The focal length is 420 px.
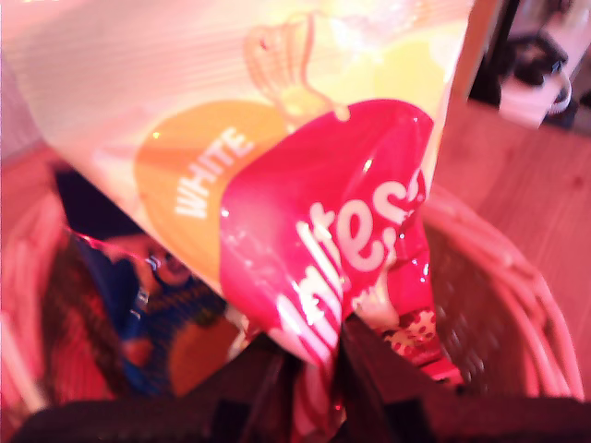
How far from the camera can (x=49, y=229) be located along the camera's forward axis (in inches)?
6.72

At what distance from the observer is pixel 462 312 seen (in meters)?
0.172

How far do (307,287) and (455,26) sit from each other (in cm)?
9.2

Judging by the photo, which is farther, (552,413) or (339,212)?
(339,212)

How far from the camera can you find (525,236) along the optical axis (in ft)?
1.050

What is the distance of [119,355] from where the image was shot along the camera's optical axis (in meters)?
0.158

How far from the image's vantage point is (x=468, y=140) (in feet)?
1.329

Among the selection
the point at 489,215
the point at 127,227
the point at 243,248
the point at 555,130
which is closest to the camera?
the point at 243,248

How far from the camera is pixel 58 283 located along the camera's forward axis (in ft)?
0.528

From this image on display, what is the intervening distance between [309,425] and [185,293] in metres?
0.080

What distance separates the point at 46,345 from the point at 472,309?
0.515 feet

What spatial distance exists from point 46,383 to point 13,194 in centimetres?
28.4

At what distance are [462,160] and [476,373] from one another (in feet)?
0.870

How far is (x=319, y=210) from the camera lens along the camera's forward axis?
109 millimetres

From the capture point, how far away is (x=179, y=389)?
0.538 feet

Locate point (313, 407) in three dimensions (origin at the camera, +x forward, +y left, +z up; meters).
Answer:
(0.106, -0.003, -0.046)

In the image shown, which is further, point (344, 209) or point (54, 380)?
point (54, 380)

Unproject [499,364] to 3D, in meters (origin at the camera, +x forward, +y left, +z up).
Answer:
(0.148, -0.069, -0.048)

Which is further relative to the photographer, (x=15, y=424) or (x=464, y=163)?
(x=464, y=163)

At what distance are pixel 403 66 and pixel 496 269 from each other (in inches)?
3.23

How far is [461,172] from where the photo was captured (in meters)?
0.373

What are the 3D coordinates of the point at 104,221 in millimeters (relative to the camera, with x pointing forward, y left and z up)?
(151, 71, 2)

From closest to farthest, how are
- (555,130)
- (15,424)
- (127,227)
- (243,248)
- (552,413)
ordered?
1. (552,413)
2. (243,248)
3. (15,424)
4. (127,227)
5. (555,130)
